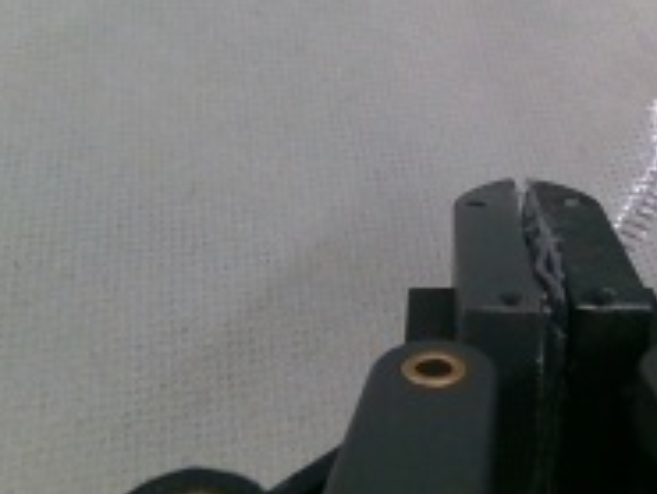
For this image, is the spot at <261, 215> less than 5 cm away from the camera? True or false? false
For this image, is the spot at <147, 62> less than 8 cm away from the camera? True or false? false
For this image, is the spot at <609, 119> less than 20 cm away from the camera? True or false? true
